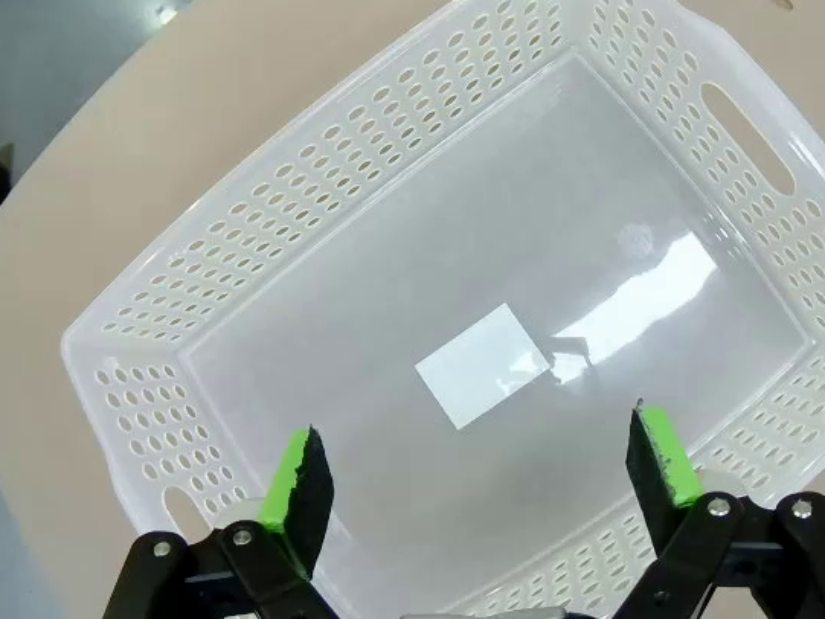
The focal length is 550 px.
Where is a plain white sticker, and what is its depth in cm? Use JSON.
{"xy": [494, 359], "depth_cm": 24.2}
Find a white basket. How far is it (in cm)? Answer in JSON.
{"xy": [287, 305], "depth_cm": 26.1}
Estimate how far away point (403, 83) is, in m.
0.205
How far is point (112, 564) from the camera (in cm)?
25.8
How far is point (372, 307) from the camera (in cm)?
25.4
